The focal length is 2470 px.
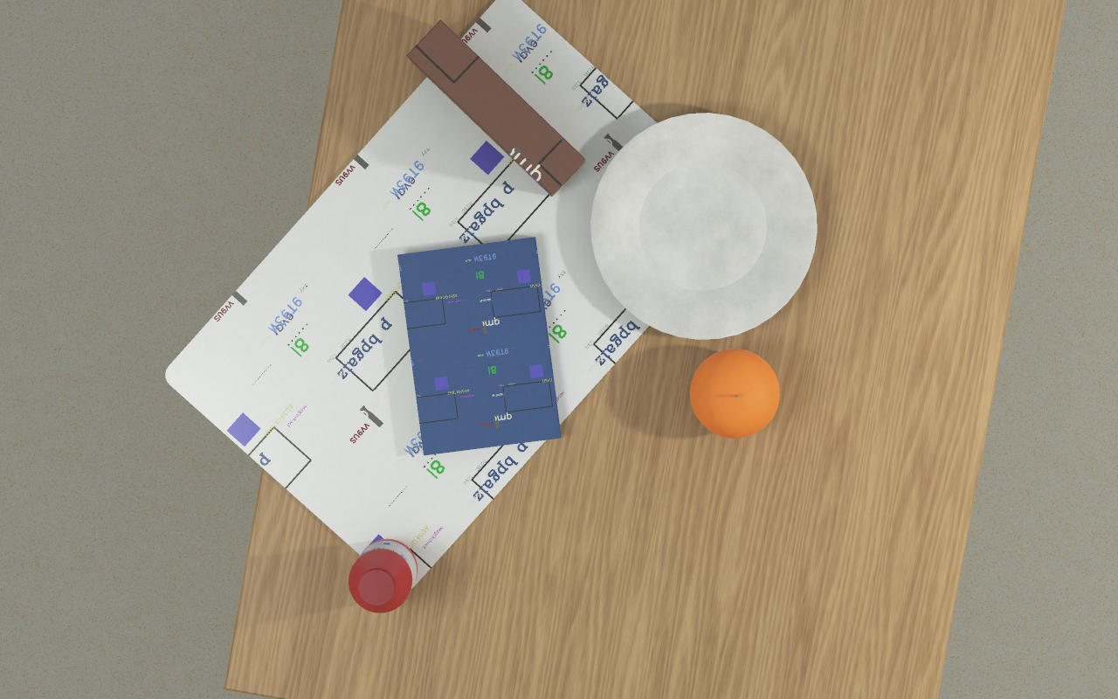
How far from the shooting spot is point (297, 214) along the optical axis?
282.5 cm

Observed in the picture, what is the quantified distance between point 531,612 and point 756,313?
33.4 cm

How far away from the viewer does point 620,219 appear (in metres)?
2.172

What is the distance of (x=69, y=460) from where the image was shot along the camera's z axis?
2.837 m

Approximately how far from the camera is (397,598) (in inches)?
82.63

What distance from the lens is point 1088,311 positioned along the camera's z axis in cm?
282.5

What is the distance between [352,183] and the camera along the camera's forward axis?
2.183 m

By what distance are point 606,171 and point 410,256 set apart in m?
0.187

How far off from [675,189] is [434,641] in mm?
456

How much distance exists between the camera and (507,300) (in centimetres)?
217.1

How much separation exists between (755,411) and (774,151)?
23.0 centimetres

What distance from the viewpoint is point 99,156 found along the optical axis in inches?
111.17

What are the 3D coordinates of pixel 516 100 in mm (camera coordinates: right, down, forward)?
(-36, -210, 2088)

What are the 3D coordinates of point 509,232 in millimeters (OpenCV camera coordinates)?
(-44, -103, 2184)

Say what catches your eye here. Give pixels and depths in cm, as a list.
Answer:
- box (496, 107): 208.8 cm
- bottle (383, 576): 207.1 cm
